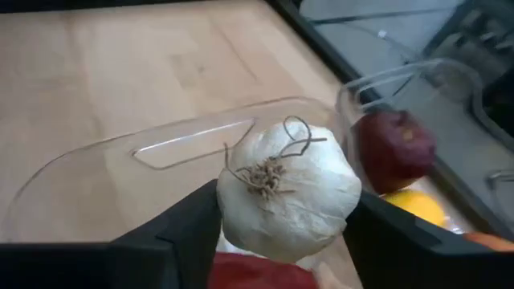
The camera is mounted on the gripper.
Which side of the garlic bulb, left or right, should a spoon go if it must sit between the garlic bulb and the yellow lemon in the picture?
right

Which side should I shove the yellow lemon from, right or left, so it slides out of the frame across the more distant side edge?
right

